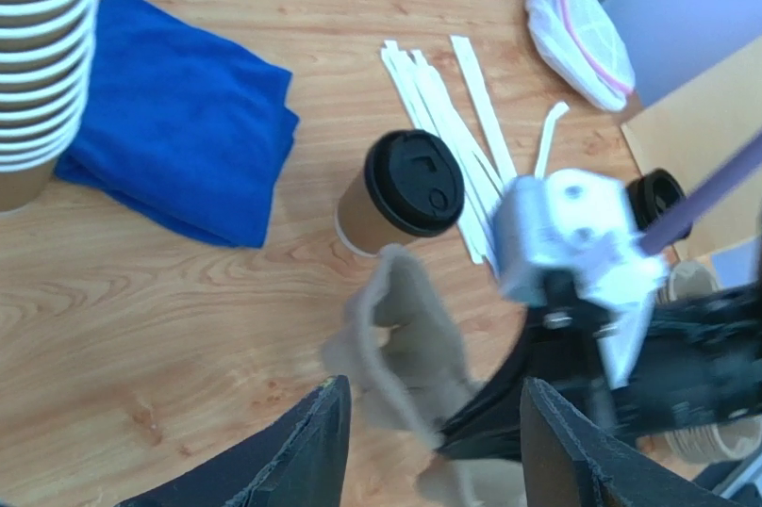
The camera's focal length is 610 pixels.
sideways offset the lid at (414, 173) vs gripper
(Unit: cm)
2.0 centimetres to the left.
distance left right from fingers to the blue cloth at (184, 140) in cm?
18.7 centimetres to the left.
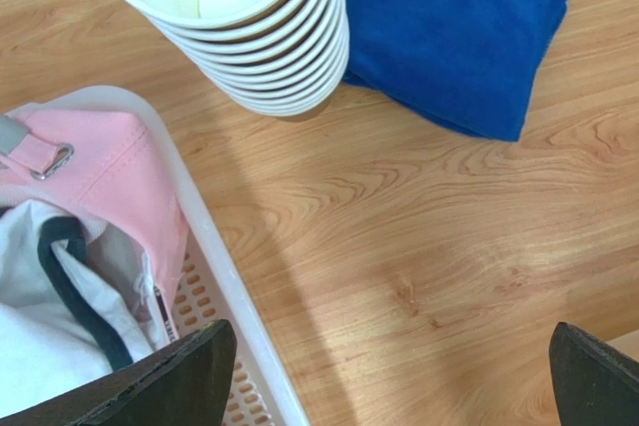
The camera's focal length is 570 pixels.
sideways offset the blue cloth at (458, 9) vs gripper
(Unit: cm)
4.5 centimetres to the right.
